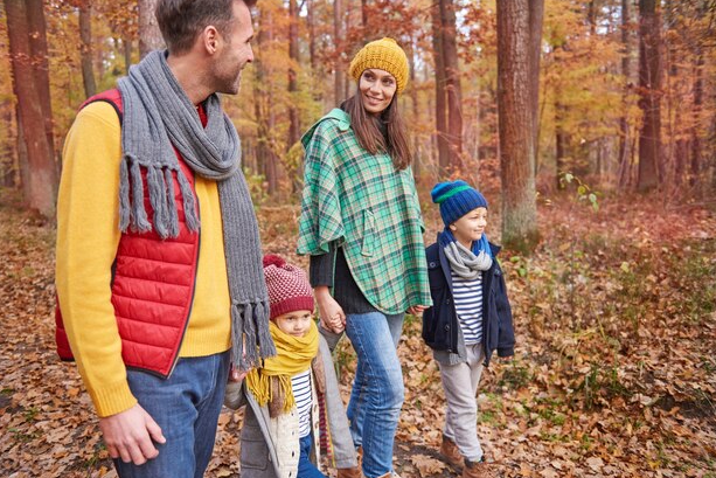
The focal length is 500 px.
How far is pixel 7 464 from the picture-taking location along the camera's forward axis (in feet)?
12.2

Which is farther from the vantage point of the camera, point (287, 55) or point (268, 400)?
point (287, 55)

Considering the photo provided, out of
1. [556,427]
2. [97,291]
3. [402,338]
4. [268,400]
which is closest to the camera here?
[97,291]

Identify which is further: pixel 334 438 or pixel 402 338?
pixel 402 338

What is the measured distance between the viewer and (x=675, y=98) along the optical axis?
11.9m

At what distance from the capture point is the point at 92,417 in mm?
4381

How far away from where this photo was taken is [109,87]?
20268mm

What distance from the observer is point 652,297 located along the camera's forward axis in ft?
20.6

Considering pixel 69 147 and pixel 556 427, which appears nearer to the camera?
pixel 69 147

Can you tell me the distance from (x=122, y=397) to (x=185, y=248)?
49 centimetres

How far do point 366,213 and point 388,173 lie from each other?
294 millimetres

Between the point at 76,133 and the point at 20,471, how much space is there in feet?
11.0

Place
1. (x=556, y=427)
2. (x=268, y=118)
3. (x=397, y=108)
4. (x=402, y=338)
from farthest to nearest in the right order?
1. (x=268, y=118)
2. (x=402, y=338)
3. (x=556, y=427)
4. (x=397, y=108)

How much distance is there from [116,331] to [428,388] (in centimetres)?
402

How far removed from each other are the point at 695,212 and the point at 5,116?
30207mm

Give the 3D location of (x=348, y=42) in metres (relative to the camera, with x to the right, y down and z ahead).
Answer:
(-0.27, -5.68, 14.41)

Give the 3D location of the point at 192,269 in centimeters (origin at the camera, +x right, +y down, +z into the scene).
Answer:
(-55, 10, 165)

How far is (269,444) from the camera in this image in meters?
2.49

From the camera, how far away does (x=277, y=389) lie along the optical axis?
254 centimetres

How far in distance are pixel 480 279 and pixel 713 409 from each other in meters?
2.61

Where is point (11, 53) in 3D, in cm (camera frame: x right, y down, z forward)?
(-811, -434, 1160)

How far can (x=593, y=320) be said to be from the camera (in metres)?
5.71

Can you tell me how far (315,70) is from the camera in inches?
767
